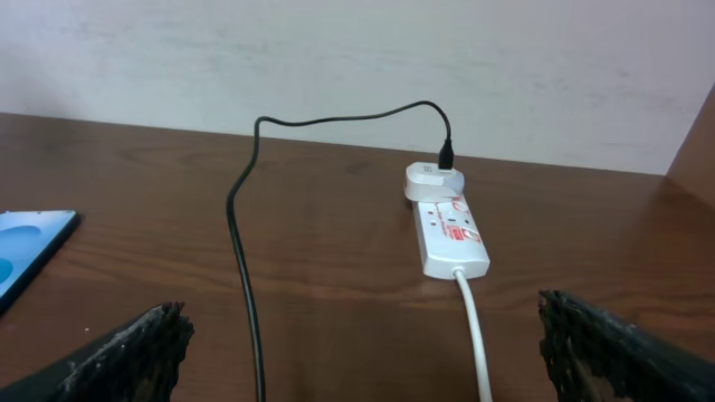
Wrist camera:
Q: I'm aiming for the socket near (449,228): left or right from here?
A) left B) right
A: B
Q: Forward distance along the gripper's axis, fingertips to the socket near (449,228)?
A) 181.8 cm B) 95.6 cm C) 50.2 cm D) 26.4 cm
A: D
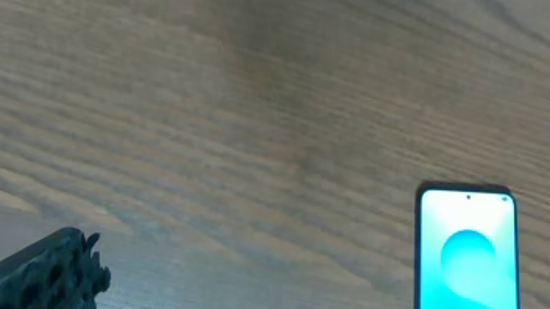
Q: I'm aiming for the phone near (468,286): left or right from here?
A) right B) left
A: A
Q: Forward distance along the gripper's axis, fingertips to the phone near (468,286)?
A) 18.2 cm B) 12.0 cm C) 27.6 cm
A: A
